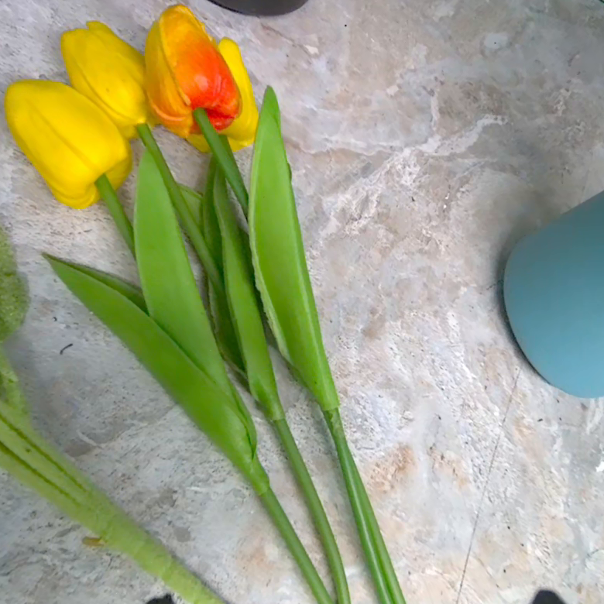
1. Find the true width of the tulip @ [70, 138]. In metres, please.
0.031 m
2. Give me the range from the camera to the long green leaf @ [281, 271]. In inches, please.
8.3 in
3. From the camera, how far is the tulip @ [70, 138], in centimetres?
18.9 cm
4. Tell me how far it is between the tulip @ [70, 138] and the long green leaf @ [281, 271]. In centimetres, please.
8.8 cm
